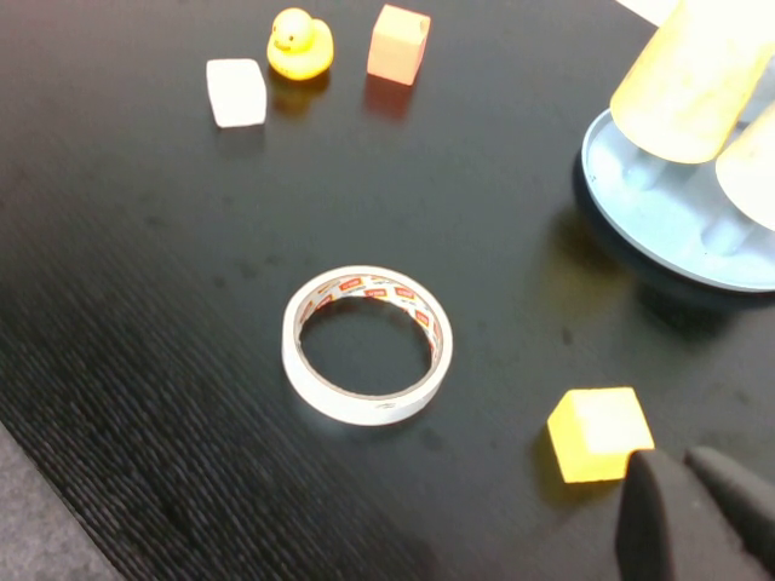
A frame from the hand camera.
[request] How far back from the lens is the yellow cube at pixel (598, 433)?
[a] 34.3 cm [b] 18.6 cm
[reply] [a] 34.3 cm
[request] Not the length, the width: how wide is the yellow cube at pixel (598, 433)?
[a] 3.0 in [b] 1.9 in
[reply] [b] 1.9 in
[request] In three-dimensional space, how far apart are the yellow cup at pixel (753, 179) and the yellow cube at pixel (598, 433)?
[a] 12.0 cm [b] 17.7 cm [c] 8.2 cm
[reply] [b] 17.7 cm
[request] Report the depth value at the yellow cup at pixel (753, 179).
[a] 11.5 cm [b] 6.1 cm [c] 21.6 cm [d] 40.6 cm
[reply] [d] 40.6 cm
